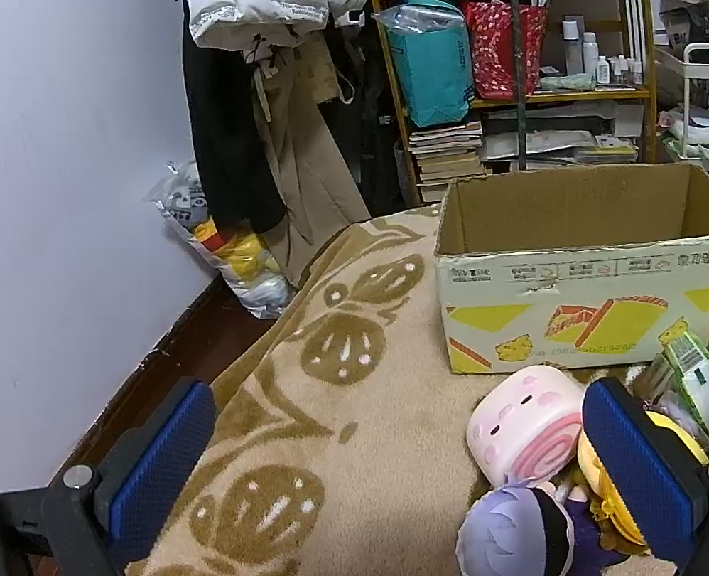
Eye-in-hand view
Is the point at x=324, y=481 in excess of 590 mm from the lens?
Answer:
no
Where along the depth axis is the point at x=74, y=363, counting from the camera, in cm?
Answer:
89.7
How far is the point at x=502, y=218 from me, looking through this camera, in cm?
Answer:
39.9
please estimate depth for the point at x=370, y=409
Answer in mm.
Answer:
357
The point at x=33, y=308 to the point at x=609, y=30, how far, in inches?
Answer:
65.5
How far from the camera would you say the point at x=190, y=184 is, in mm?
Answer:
1056
